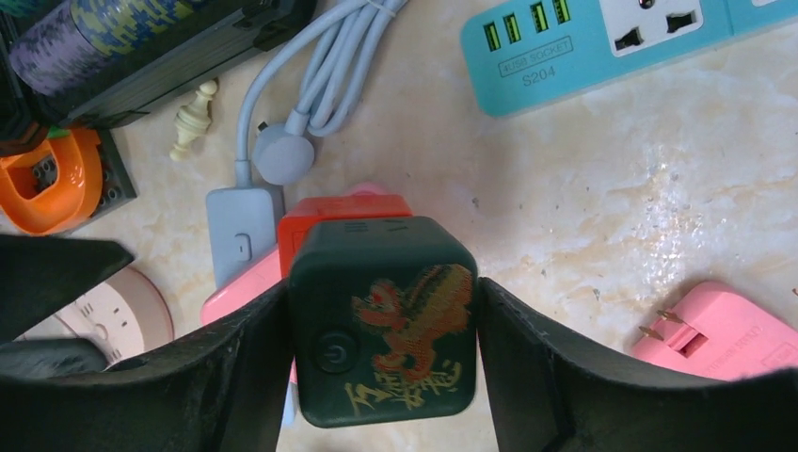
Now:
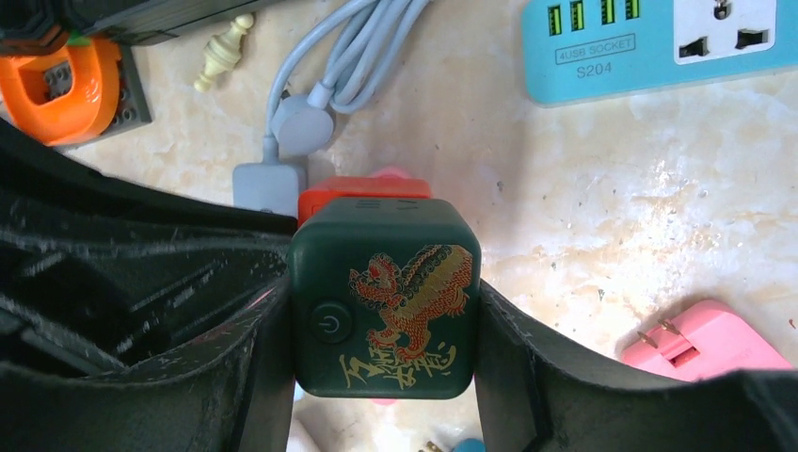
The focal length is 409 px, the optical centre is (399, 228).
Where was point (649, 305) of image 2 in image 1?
[647, 297]
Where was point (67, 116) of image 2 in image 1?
[57, 204]
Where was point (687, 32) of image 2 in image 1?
[618, 26]
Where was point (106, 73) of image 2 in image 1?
[88, 158]
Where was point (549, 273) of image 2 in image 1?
[540, 281]
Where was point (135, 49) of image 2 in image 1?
[113, 131]
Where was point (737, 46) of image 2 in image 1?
[669, 31]
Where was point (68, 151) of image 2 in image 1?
[63, 237]
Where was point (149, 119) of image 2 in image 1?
[134, 194]
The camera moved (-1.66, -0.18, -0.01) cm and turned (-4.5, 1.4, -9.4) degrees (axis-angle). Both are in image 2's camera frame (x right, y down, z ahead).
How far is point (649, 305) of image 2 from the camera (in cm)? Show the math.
In image 1: (647, 297)
Lens distortion: small
Without the rotation = (647, 297) rotated by (4.5, -1.4, 9.4) degrees = (619, 301)
Parallax in x = 619 - 649 = -30 px
Pixels from centre = 619 - 399 = 220 px
Depth = (focal length · move right - pixels from centre · move ahead) / parallax = (409 · (-1.66) - 220 · (-0.01)) / (-30) = (-678.94 - (-2.2)) / (-30) = -676.74 / (-30) = 22.6 cm
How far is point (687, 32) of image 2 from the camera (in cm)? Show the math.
In image 1: (618, 26)
Lens distortion: small
Without the rotation = (618, 26) rotated by (4.5, -1.4, 9.4) degrees = (647, 27)
Parallax in x = 647 - 687 = -40 px
Pixels from centre = 647 - 399 = 248 px
Depth = (focal length · move right - pixels from centre · move ahead) / parallax = (409 · (-1.66) - 248 · (-0.01)) / (-40) = (-678.94 - (-2.48)) / (-40) = -676.46 / (-40) = 16.9 cm
